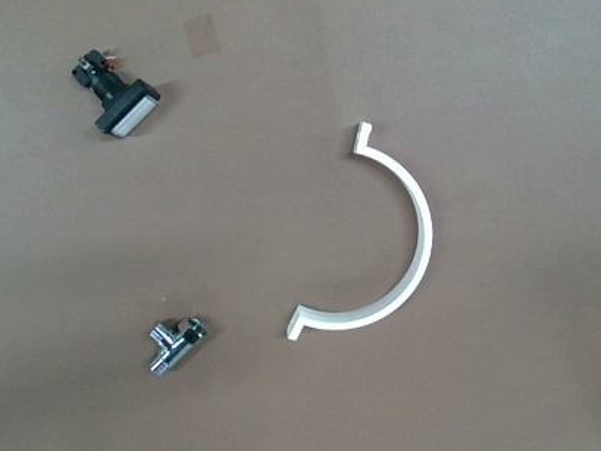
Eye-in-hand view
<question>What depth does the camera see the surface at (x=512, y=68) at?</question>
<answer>19.0 inches</answer>
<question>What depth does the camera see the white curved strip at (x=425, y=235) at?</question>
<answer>19.1 inches</answer>
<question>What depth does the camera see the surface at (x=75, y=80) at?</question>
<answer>18.8 inches</answer>
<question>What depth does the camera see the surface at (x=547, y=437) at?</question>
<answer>21.2 inches</answer>
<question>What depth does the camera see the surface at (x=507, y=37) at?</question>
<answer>18.9 inches</answer>
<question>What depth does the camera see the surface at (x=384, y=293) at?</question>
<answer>20.1 inches</answer>
